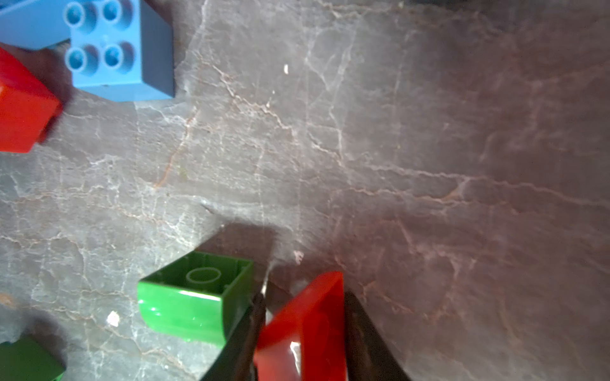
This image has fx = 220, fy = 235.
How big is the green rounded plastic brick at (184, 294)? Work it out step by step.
True size: about 4.1 cm
Opposite edges: (137, 286), (248, 305)
Size in pixels = sqrt((248 - 137)^2 + (305 - 286)^2) = 113 px
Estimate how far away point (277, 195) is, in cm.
9.9
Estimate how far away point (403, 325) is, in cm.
9.5
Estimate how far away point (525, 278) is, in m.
0.088
